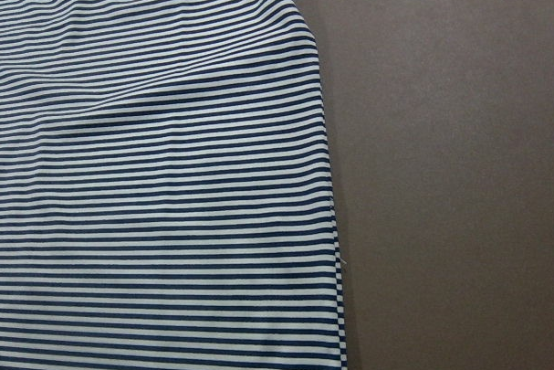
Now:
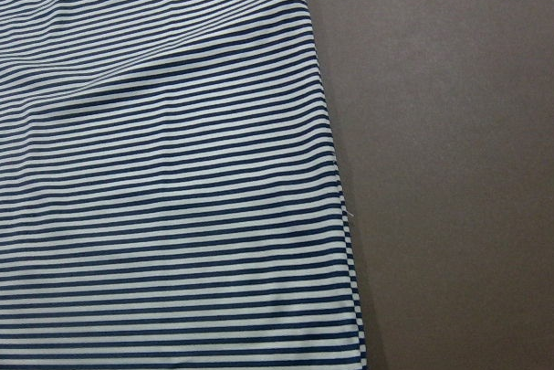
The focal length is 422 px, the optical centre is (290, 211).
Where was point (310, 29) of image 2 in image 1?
[317, 68]
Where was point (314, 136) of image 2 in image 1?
[313, 179]
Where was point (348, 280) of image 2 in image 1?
[336, 328]
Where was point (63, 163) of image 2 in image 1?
[70, 183]
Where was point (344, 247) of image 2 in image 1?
[335, 294]
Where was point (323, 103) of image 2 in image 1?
[325, 146]
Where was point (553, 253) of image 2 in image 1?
[536, 318]
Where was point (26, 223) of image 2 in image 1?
[33, 239]
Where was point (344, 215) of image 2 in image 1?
[337, 262]
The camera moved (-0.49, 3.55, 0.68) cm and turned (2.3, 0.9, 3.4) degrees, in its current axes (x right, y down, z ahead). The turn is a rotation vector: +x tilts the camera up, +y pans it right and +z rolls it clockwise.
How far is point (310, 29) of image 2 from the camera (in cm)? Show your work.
Same point in image 1: (317, 68)
Lens distortion: small
Corrected for the turn = (317, 68) rotated by (-2.3, -0.9, -3.4) degrees = (302, 86)
Shift in y = 86 - 29 = 57 px
Pixels from centre = 86 - 211 = -125 px
Depth = (focal length * move down - pixels from centre * move ahead) / shift = (422 * 3.55 - (-125) * 0.68) / 57 = (1498.1 - (-85)) / 57 = 1583.1 / 57 = 27.8 cm
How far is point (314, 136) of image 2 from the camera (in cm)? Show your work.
Same point in image 1: (313, 179)
Lens distortion: small
Corrected for the turn = (313, 179) rotated by (-2.3, -0.9, -3.4) degrees = (305, 195)
Shift in y = 195 - 136 = 59 px
Pixels from centre = 195 - 211 = -16 px
Depth = (focal length * move down - pixels from centre * move ahead) / shift = (422 * 3.55 - (-16) * 0.68) / 59 = (1498.1 - (-10.88)) / 59 = 1508.98 / 59 = 25.6 cm
